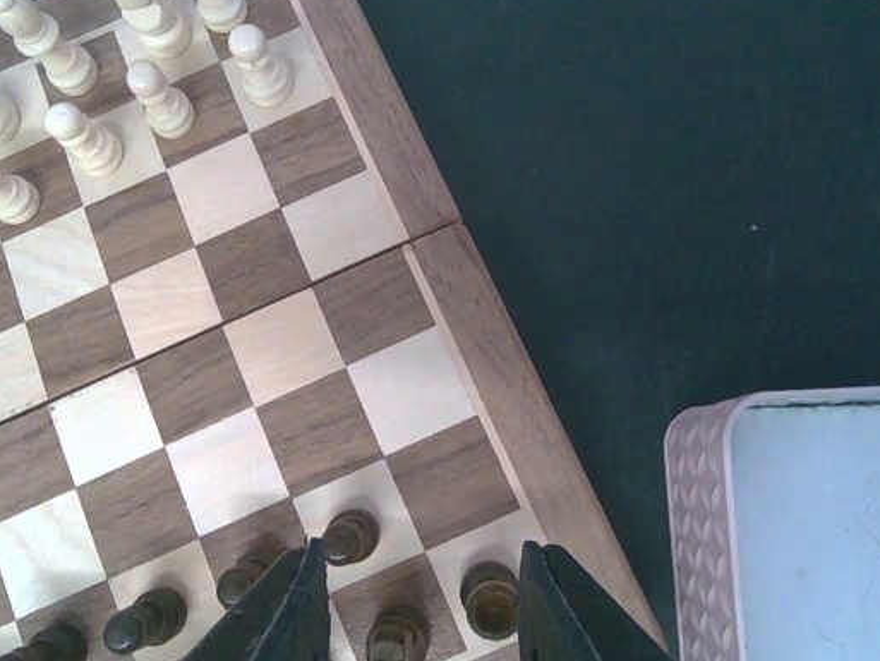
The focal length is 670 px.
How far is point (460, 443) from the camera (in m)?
0.200
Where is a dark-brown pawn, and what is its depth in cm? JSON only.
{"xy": [156, 617], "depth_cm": 18.5}
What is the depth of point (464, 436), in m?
0.200
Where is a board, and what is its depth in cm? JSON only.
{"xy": [247, 337], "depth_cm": 21.0}
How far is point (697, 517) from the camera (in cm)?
18.9
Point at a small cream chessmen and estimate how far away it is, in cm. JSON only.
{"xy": [72, 71], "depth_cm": 22.4}
